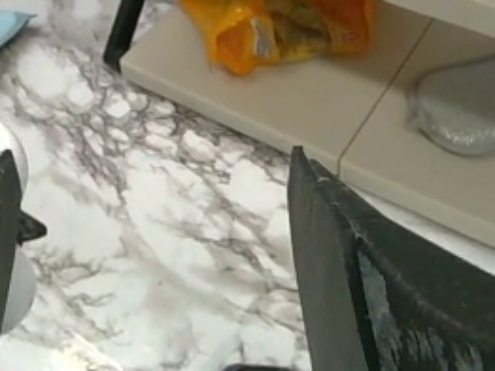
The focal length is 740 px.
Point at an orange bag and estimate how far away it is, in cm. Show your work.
Pixel: (257, 14)
Edge pixels: (180, 2), (369, 40)
Size in pixels = sqrt((369 - 180)^2 + (40 - 2)^2) = 193 px
Physical size: about 17.6 cm
Depth = focal length * physical size / size in pixels = 740 * 17.6 / 193 = 67.5 cm
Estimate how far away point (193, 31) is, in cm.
71.6
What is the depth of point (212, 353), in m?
0.53
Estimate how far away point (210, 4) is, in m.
0.66
